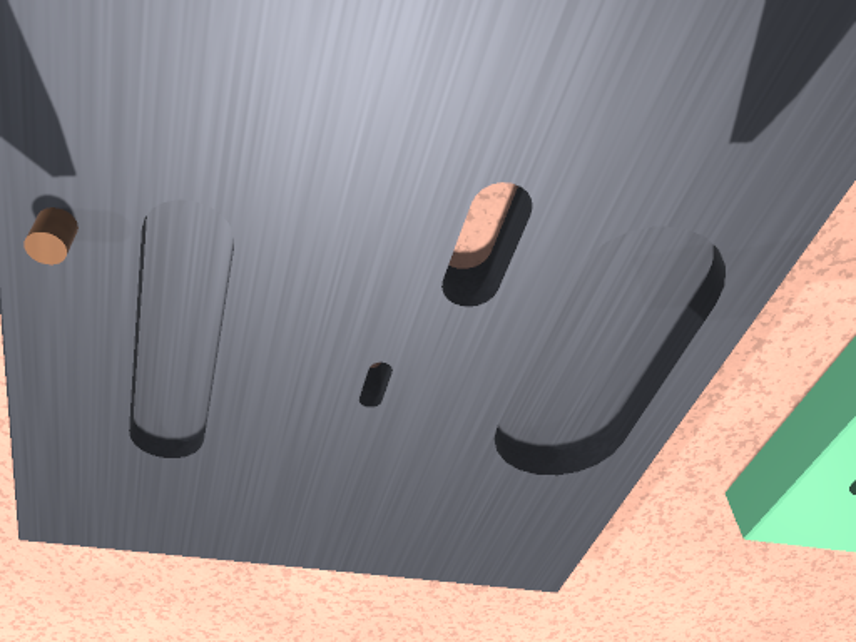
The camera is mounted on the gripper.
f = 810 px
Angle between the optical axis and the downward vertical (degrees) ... 42°
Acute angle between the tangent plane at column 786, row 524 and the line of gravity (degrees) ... 90°
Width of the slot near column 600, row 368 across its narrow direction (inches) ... 1.0 inches
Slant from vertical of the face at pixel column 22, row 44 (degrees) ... 90°
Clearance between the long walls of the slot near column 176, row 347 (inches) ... 0.5 inches
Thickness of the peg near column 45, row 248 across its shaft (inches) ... 0.2 inches
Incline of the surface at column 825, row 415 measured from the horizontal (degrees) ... 90°
